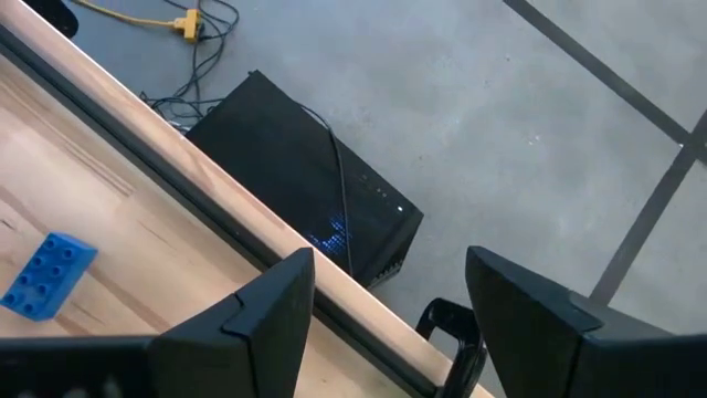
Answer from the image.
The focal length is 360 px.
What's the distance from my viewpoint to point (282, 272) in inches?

Relative to the camera, point (282, 272) sits at a depth of 3.4 inches.

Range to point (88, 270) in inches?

The depth of point (88, 270) is 12.2 inches.

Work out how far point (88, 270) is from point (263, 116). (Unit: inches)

Taking depth into account, point (88, 270) and point (263, 116) are 18.3 inches apart.

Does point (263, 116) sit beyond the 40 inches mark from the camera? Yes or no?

no

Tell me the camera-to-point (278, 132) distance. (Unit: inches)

From where the picture was taken, point (278, 132) is about 28.0 inches away.

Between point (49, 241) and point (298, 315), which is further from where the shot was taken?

Between point (298, 315) and point (49, 241), the object deeper in the scene is point (49, 241).

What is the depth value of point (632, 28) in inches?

The camera sees point (632, 28) at a depth of 58.4 inches.

